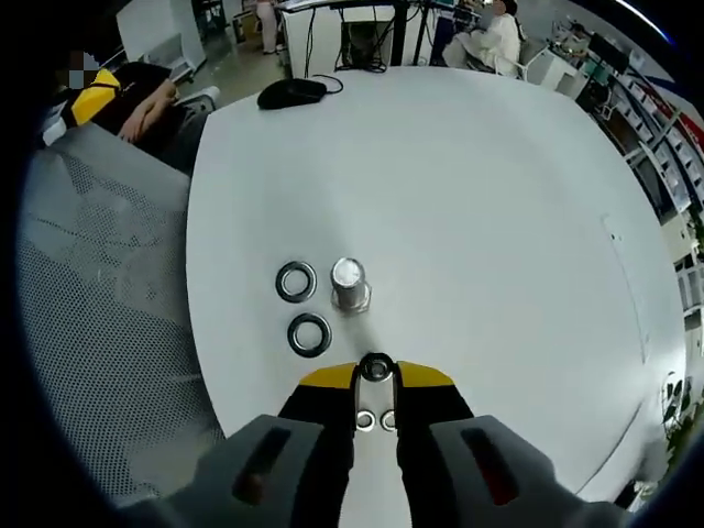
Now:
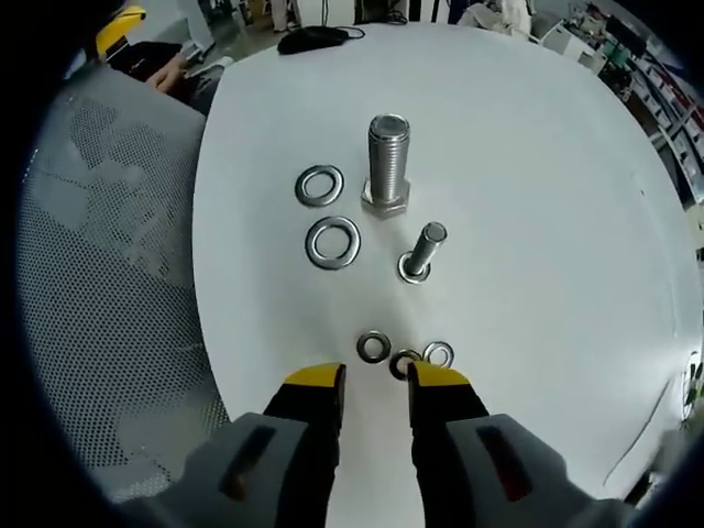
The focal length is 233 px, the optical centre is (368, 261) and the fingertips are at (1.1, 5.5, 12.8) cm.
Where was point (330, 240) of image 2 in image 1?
[307, 333]
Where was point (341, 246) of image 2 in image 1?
[317, 339]
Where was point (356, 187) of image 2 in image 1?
[327, 286]
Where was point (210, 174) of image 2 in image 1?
[199, 250]
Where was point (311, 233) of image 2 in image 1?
[292, 327]
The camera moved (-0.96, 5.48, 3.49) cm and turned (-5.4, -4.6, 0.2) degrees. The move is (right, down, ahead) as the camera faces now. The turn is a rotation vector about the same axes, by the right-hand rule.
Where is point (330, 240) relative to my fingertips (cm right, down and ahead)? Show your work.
In image 1: (307, 333)
Lens distortion: too large to triangulate
Depth by eye ≈ 14.8 cm
Right of the camera = (x − centre x) × depth / focal length = (330 − 368) × 14.8 / 233 = -2.4 cm
Down from the camera = (y − centre y) × depth / focal length = (240 − 261) × 14.8 / 233 = -1.3 cm
From the fingertips = (right, down, depth) − fingertips = (-2.4, -1.3, 14.8) − (1.1, 5.5, 12.8) = (-3.5, -6.8, 2.0) cm
Is that point where the fingertips would close? no
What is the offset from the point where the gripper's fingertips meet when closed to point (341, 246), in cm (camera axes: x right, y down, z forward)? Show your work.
In image 1: (317, 339)
Lens distortion: too large to triangulate
Depth by eye ≈ 14.7 cm
Right of the camera = (x − centre x) × depth / focal length = (341 − 368) × 14.7 / 233 = -1.7 cm
Down from the camera = (y − centre y) × depth / focal length = (246 − 261) × 14.7 / 233 = -0.9 cm
From the fingertips = (right, down, depth) − fingertips = (-1.7, -0.9, 14.7) − (1.1, 5.5, 12.8) = (-2.8, -6.4, 1.9) cm
Is that point where the fingertips would close? no
